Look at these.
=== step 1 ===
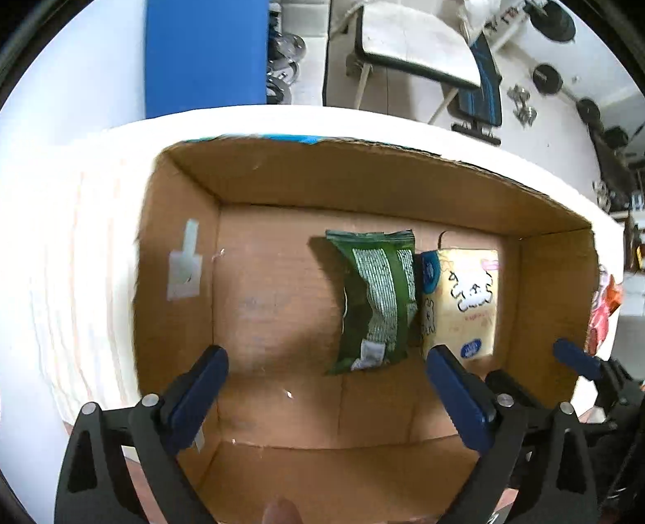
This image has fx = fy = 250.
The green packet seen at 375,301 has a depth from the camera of 17.6 cm.
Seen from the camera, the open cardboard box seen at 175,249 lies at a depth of 14.1 cm.
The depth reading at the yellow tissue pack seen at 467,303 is 17.3 cm.
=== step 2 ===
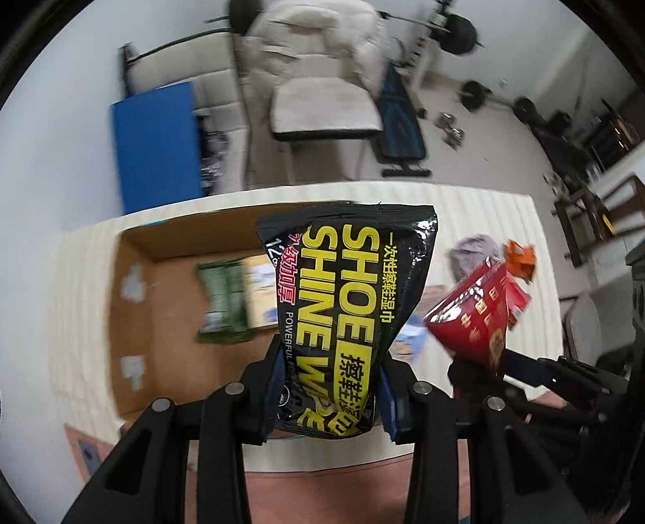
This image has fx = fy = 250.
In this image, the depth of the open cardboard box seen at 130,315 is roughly 27.1 cm.
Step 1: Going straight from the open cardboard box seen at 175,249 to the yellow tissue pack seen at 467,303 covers 21.5 cm.
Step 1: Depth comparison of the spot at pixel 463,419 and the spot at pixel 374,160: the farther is the spot at pixel 374,160.
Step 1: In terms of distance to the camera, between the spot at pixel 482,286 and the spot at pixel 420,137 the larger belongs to the spot at pixel 420,137.
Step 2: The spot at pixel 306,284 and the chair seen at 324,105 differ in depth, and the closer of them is the spot at pixel 306,284.
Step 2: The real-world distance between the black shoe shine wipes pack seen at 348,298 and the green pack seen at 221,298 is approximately 24.1 cm.
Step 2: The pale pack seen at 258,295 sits 30.0 cm from the camera.
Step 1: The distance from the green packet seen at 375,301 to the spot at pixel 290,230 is 9.2 cm.
